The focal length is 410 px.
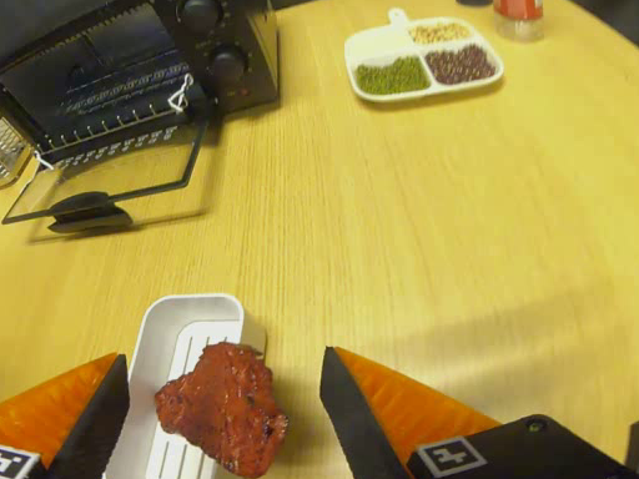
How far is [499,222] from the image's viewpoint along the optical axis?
247mm

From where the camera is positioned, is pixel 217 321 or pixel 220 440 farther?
pixel 217 321

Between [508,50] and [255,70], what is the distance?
0.889 feet

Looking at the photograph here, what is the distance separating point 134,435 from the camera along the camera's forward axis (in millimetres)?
204

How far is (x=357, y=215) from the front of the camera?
281 millimetres

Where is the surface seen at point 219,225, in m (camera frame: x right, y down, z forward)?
(-0.080, -0.013, 0.312)

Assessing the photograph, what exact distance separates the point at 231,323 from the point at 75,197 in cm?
22.6

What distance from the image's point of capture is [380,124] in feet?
1.08

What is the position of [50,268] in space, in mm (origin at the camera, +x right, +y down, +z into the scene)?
(-269, 42, 340)

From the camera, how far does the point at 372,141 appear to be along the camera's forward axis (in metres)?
0.32

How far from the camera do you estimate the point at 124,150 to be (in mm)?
389

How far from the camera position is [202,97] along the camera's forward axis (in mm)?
351

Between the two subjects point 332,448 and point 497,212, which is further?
point 497,212

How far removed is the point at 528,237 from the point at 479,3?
0.40 meters

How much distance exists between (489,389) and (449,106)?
253mm

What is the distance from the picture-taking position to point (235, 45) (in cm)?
31.0

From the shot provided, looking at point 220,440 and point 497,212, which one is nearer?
point 220,440

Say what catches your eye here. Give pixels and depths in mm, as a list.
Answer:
- oven [151, 62]: 436 mm
- divided dish [419, 59]: 346 mm
- table [477, 236]: 247 mm
- white ribbed tray [182, 336]: 252 mm
